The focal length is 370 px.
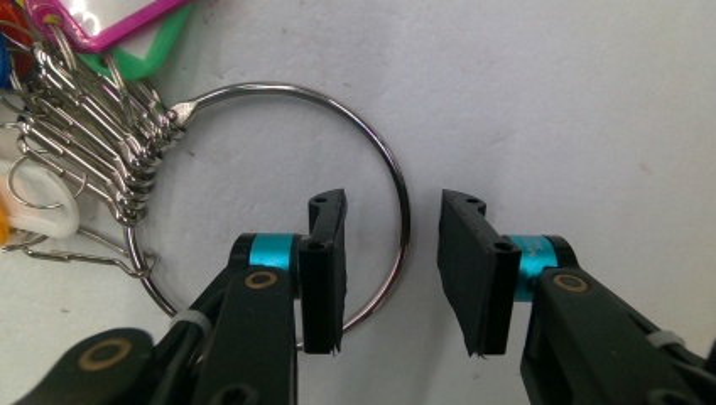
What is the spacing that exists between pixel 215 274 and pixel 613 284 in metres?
0.129

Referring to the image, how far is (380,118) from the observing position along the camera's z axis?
0.106m

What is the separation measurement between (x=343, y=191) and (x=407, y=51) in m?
0.043

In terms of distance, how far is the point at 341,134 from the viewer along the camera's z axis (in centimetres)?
10.7

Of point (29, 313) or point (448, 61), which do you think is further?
point (29, 313)

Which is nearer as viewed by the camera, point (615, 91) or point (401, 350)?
point (615, 91)

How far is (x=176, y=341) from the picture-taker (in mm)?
58

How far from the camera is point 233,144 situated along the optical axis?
0.110 meters

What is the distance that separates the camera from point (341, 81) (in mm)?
104

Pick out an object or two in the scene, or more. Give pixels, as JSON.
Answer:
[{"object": "large metal key ring", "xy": [277, 88]}]

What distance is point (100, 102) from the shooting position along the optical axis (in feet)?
0.312

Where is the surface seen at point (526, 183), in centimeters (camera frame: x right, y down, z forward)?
(5.0, -0.6, 10.9)

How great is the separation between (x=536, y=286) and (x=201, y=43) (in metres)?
0.104

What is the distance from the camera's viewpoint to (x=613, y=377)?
4.7 centimetres

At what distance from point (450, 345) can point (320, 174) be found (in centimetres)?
7.2

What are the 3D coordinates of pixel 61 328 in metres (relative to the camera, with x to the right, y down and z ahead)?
(-0.106, 0.045, 0.130)

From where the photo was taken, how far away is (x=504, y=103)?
103mm
